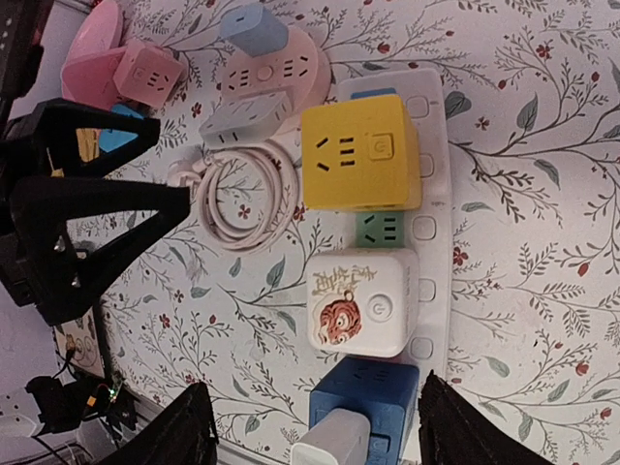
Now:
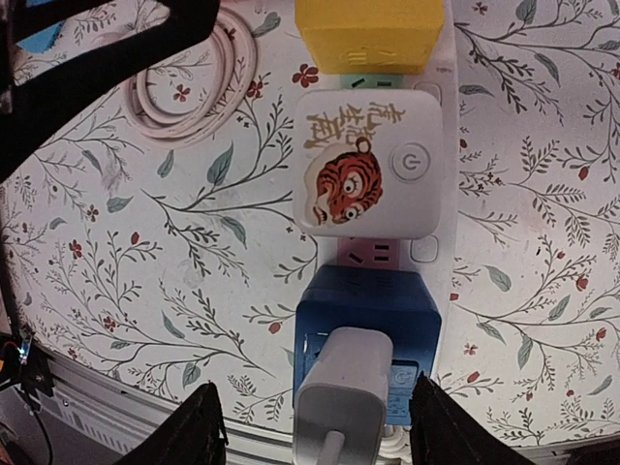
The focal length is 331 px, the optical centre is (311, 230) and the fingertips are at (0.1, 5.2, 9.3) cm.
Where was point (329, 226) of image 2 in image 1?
[328, 345]
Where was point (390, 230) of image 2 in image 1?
[367, 351]
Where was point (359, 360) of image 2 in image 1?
[333, 433]
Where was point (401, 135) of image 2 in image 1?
[373, 289]
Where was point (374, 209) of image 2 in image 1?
[356, 338]
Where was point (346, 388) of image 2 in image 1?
[316, 450]
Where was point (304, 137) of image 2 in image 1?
[311, 287]
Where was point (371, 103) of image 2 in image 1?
[354, 265]
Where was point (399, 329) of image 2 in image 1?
[375, 413]
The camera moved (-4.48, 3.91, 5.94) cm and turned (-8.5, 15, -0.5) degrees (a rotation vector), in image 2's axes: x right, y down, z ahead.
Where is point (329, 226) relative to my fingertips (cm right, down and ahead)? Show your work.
Same point in image 1: (328, 345)
Lens distortion: small
Corrected for the turn = (328, 345) rotated by (8.5, -15, 0.5) degrees = (240, 294)
Shift in x = 240 - 329 = -89 px
Pixels from centre = 240 - 311 = -71 px
Depth = (focal length · move right - pixels from centre · move ahead) / shift = (331 · (-4.48) - (-71) · 5.94) / (-89) = (-1482.88 - (-421.74)) / (-89) = -1061.14 / (-89) = 11.9 cm
Right of the camera = (x - centre x) · depth / focal length = (329 - 311) · 11.9 / 331 = 0.6 cm
Down from the camera = (y - centre y) · depth / focal length = (226 - 230) · 11.9 / 331 = -0.1 cm
From the fingertips = (right, down, depth) - fingertips = (0.6, -0.1, 11.9) - (0.1, 5.2, 9.3) = (0.5, -5.3, 2.6) cm
Between the fingers? no
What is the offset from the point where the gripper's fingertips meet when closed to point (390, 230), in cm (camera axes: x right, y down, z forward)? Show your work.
Same point in image 1: (367, 351)
Lens distortion: small
Corrected for the turn = (367, 351) rotated by (8.5, -15, 0.5) degrees = (278, 297)
Shift in x = 278 - 390 = -112 px
Pixels from centre = 278 - 311 = -33 px
Depth = (focal length · move right - pixels from centre · move ahead) / shift = (331 · (-4.48) - (-33) · 5.94) / (-112) = (-1482.88 - (-196.02)) / (-112) = -1286.86 / (-112) = 11.5 cm
Right of the camera = (x - centre x) · depth / focal length = (390 - 311) · 11.5 / 331 = 2.7 cm
Down from the camera = (y - centre y) · depth / focal length = (230 - 230) · 11.5 / 331 = 0.0 cm
From the fingertips = (right, down, depth) - fingertips = (2.7, 0.0, 11.5) - (0.1, 5.2, 9.3) = (2.6, -5.2, 2.2) cm
Between the fingers? no
